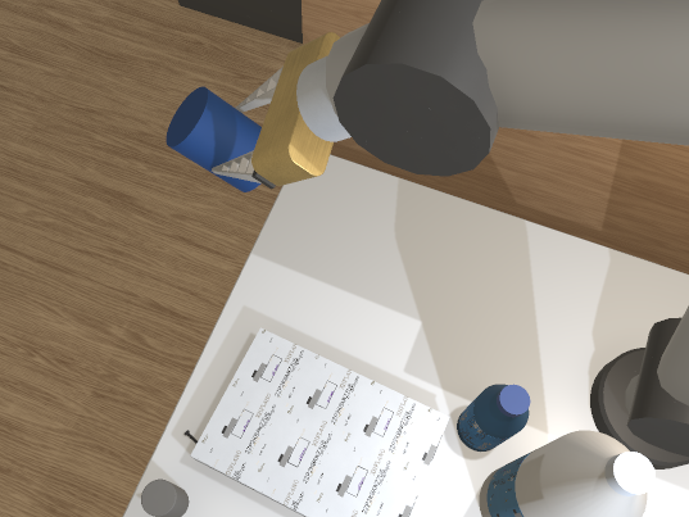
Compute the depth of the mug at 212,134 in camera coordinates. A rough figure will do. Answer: Its depth is about 60 cm.
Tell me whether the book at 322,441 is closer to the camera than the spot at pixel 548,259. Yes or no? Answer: yes
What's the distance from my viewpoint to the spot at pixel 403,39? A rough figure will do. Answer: It's roughly 40 cm from the lens.
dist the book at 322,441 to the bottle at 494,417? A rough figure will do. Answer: Close to 20 cm.
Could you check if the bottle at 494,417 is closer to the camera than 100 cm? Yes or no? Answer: yes
